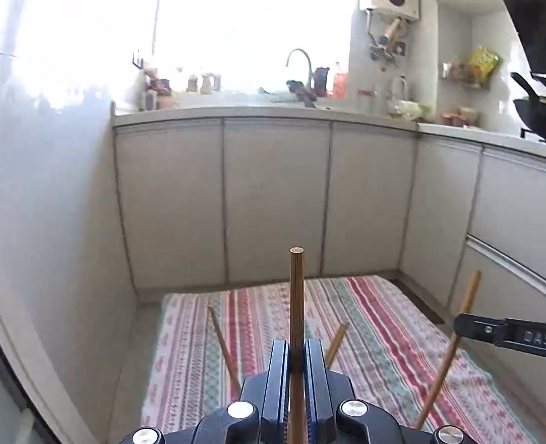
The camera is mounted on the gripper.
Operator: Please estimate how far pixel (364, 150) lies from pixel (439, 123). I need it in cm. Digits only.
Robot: 63.7
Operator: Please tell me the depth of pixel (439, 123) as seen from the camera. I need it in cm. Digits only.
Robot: 145.9
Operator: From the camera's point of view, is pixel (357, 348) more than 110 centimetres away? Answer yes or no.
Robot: No.
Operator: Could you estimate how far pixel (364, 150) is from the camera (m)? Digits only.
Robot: 1.204
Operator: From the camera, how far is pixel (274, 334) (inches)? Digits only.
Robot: 23.6
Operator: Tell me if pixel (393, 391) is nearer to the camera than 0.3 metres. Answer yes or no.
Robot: No.
